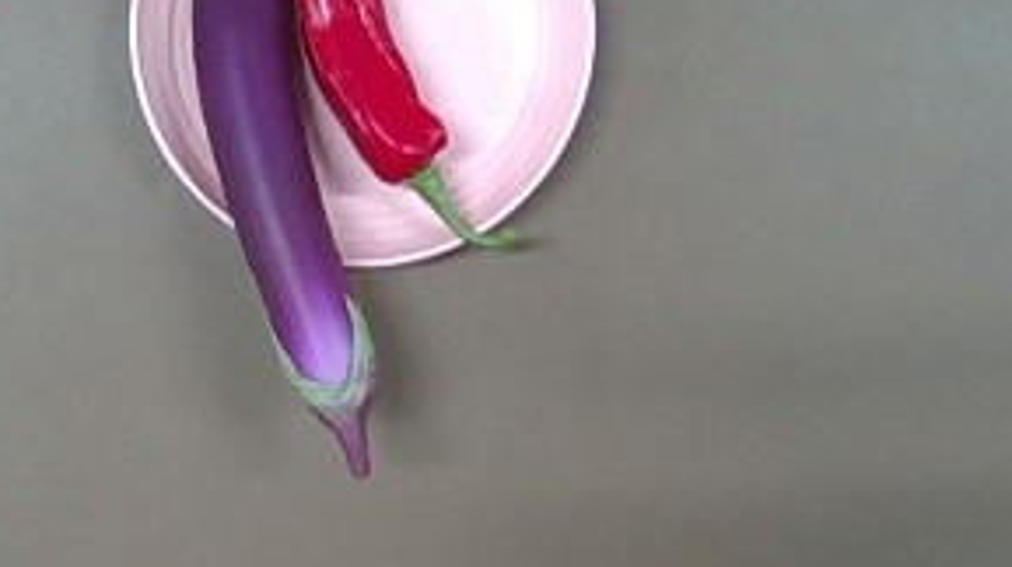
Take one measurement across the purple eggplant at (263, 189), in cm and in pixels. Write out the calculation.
Physical size ≈ 3.7 cm
Edges: (224, 198), (313, 180)
Size in the image = sqrt((313 - 224)^2 + (198 - 180)^2) = 91 px
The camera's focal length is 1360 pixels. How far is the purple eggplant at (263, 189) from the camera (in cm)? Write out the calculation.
Depth = focal length * physical size / size in the image = 1360 * 3.7 / 91 = 55.3 cm
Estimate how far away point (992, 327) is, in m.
0.616
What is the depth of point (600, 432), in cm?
62.3
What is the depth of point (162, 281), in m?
0.616
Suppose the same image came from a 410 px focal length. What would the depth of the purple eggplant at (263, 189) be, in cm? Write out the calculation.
Depth = focal length * physical size / size in the image = 410 * 3.7 / 91 = 16.7 cm
